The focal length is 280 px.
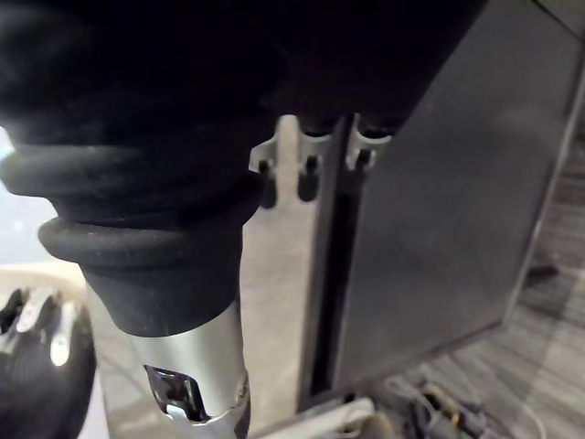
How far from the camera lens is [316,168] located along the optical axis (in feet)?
0.53

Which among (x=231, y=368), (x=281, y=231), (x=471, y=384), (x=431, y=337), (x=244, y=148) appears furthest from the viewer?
(x=471, y=384)

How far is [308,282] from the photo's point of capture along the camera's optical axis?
9.25 inches

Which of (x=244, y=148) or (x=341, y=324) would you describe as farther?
(x=341, y=324)

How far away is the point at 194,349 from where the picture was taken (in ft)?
0.24

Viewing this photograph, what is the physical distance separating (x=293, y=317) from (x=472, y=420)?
2.137 feet

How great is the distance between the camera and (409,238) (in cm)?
28.2

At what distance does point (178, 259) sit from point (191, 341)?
2.6 centimetres

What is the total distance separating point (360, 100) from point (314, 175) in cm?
8.8

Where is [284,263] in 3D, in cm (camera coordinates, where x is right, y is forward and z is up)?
(-0.1, 21.8, -2.7)

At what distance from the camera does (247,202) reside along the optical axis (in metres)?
0.07

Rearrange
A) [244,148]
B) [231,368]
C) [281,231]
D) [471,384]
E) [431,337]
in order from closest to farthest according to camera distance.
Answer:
[244,148] → [231,368] → [281,231] → [431,337] → [471,384]

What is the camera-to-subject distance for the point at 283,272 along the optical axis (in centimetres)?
22.0

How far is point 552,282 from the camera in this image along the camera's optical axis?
1.526ft

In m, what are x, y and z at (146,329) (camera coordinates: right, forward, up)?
(-0.035, 0.069, -0.025)

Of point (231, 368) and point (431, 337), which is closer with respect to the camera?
point (231, 368)

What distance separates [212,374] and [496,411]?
746mm

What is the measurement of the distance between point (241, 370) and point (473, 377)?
725mm

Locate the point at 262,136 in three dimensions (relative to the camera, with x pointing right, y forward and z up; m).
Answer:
(-0.006, 0.066, 0.023)

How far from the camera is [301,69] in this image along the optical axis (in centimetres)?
6.0

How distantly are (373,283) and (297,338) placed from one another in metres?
0.09

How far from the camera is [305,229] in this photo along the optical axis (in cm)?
21.8

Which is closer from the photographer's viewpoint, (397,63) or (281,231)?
(397,63)
